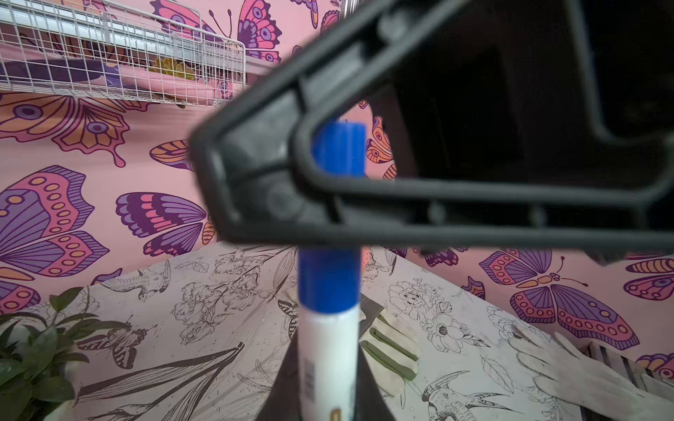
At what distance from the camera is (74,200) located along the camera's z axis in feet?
1.284

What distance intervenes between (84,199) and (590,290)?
0.952 metres

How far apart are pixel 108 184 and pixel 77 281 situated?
173mm

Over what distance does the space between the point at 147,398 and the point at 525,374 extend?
0.567m

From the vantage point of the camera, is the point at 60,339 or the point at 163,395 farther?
the point at 163,395

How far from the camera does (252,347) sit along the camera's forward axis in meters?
0.371

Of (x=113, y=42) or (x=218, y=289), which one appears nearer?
(x=113, y=42)

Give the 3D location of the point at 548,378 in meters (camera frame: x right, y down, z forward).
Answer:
(0.375, 0.270, 0.395)

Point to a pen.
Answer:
(328,350)

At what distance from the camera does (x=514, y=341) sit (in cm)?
45.5

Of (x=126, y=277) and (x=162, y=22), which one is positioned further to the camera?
(x=126, y=277)

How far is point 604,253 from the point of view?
0.133 ft

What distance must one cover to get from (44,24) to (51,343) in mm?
358

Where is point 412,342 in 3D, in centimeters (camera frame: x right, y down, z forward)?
(15.4, 22.3, 41.0)

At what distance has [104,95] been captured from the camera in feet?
0.874

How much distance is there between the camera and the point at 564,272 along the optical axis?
48.8 cm

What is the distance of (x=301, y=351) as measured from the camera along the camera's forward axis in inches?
2.38

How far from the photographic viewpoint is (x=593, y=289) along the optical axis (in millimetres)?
466
